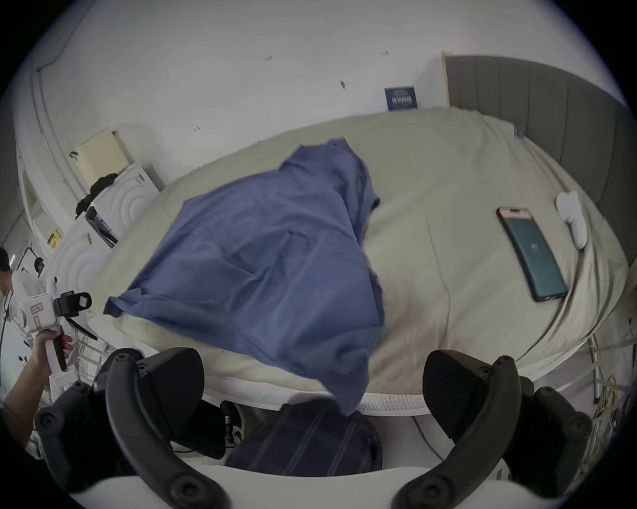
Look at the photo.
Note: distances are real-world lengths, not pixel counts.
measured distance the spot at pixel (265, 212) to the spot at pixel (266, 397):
31.0 centimeters.
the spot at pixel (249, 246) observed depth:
31.2 centimeters.
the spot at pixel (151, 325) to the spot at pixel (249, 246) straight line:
26.3 centimeters.
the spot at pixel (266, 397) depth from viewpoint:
16.7 centimeters.
